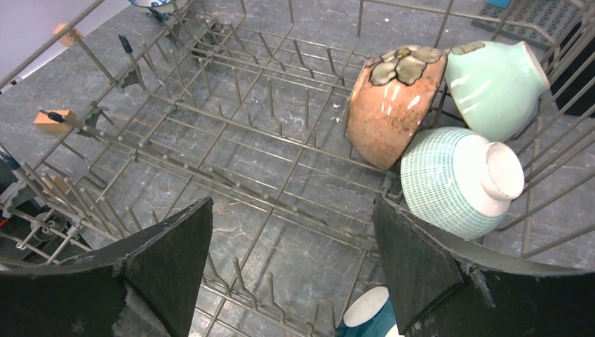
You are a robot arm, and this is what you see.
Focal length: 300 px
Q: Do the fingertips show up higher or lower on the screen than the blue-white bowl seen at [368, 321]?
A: higher
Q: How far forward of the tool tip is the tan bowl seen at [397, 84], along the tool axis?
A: 138 millimetres
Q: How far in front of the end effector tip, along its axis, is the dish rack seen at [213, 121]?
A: 257 millimetres
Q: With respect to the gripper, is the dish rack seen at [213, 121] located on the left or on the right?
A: left
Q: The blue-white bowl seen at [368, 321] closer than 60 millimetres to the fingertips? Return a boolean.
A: false
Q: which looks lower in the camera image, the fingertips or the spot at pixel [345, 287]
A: the spot at pixel [345, 287]
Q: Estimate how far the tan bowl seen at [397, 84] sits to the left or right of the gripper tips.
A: right 88 millimetres
